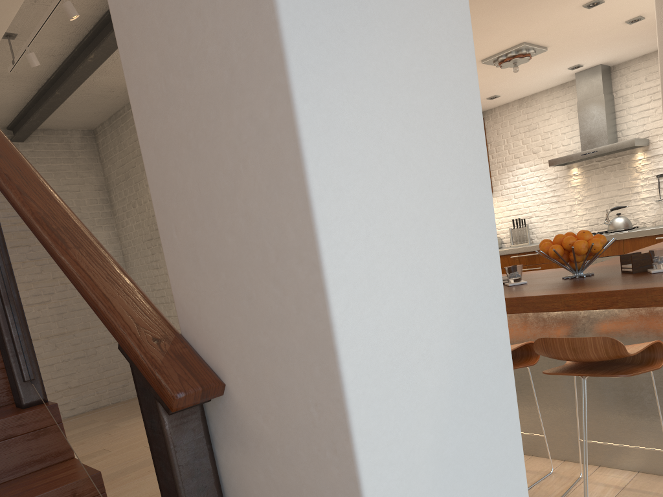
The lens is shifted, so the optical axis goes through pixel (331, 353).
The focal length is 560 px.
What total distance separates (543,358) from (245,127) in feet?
7.80

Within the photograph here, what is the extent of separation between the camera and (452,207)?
96 cm

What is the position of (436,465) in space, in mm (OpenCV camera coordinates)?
(173, 185, 934)

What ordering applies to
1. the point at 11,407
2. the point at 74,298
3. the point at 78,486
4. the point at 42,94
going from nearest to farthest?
the point at 74,298, the point at 78,486, the point at 11,407, the point at 42,94

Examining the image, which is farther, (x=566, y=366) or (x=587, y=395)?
(x=587, y=395)

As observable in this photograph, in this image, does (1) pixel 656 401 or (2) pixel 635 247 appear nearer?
(1) pixel 656 401

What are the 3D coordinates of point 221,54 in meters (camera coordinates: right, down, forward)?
(-0.16, -0.43, 0.81)

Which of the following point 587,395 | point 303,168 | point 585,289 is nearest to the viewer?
point 303,168

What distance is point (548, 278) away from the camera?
293 centimetres

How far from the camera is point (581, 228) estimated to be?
727 centimetres

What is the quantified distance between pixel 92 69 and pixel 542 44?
13.1ft

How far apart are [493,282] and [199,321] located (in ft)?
1.81

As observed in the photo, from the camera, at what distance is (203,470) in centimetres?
110

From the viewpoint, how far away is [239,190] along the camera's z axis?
2.81 feet

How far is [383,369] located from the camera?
0.85 meters

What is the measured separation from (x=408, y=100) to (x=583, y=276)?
213 centimetres

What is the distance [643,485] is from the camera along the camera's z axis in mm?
2501

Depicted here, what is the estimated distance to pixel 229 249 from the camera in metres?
0.91

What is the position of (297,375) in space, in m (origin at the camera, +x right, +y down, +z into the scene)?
(-0.05, 0.03, 0.86)

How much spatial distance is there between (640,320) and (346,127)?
214 cm

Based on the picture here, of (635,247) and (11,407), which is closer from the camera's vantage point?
(11,407)

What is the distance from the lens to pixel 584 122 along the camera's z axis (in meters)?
6.65

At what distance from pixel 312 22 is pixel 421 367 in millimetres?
516
